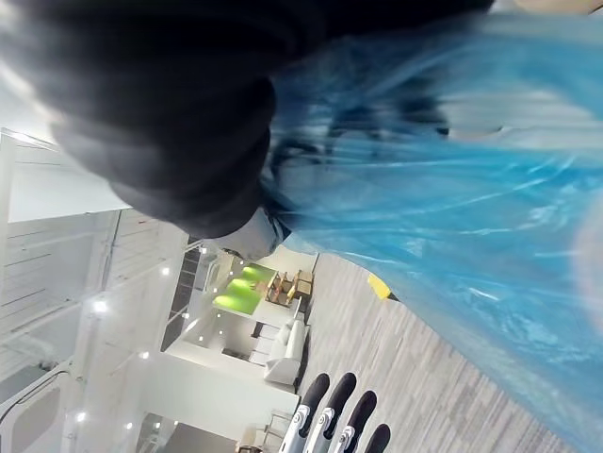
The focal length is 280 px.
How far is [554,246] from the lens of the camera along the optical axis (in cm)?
16.3

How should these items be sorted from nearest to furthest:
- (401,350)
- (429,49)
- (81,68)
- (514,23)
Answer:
(81,68) < (429,49) < (514,23) < (401,350)

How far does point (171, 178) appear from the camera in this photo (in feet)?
0.28

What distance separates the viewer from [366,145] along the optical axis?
0.16 m

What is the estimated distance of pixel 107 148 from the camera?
77 millimetres

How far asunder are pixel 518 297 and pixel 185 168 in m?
0.19

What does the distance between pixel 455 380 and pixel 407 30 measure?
1.35m

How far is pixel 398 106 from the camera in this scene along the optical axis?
0.467 ft

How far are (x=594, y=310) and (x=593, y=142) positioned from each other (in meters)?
0.09

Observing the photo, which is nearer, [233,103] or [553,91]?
[233,103]

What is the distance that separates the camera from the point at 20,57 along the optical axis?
0.06 metres

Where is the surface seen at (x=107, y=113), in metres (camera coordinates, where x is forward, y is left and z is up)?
(0.069, 0.045, 0.030)

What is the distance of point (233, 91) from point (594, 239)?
210 mm

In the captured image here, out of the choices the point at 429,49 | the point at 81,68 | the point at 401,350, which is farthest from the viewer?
the point at 401,350

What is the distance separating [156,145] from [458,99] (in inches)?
6.41

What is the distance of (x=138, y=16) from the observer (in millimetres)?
54

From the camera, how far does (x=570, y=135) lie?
15.5 cm

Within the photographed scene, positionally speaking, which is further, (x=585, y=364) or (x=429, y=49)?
(x=585, y=364)

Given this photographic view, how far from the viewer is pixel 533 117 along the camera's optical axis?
0.16 m

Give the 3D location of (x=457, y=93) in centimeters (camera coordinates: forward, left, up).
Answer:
(15.8, -9.2, 8.0)

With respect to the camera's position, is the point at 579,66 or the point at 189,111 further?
the point at 579,66

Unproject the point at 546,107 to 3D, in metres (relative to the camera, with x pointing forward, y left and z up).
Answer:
(0.154, -0.140, 0.071)
